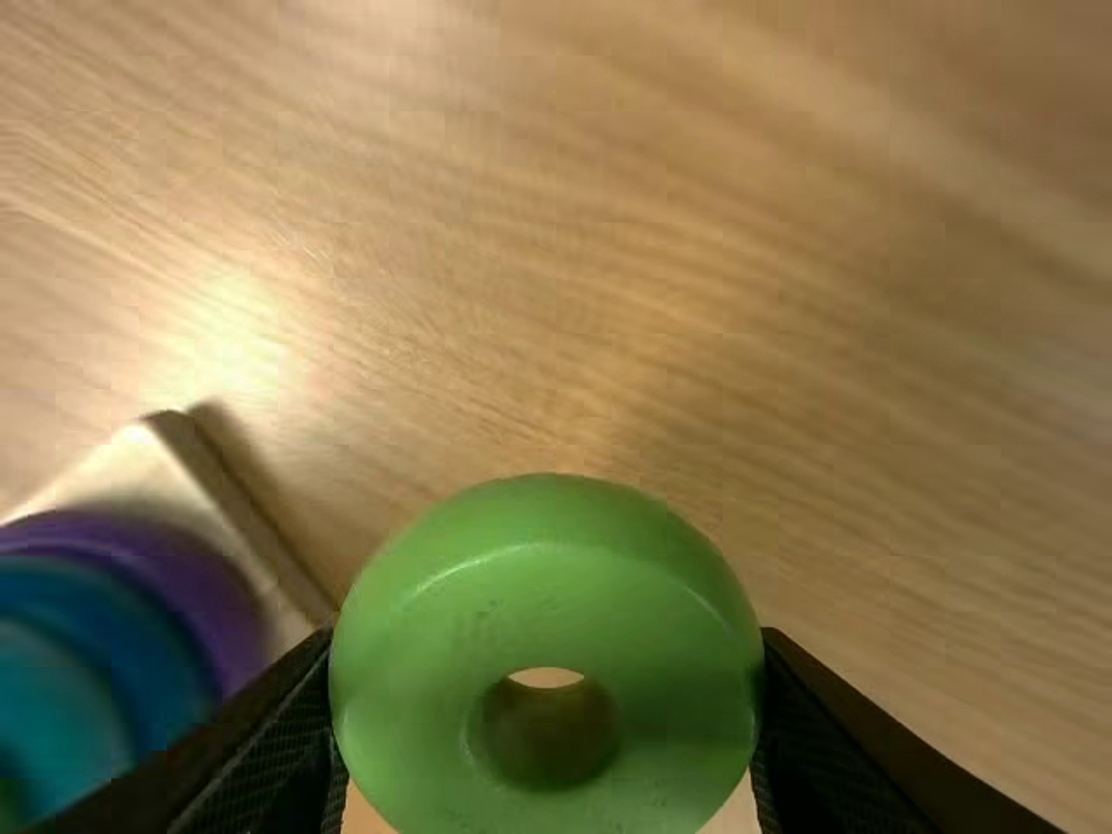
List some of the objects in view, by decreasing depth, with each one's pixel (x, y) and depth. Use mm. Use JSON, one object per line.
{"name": "wooden base", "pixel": [158, 466], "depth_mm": 156}
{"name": "purple ring", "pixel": [186, 575], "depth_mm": 143}
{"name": "blue ring", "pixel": [164, 688], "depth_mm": 125}
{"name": "blue ring", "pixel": [63, 734], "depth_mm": 105}

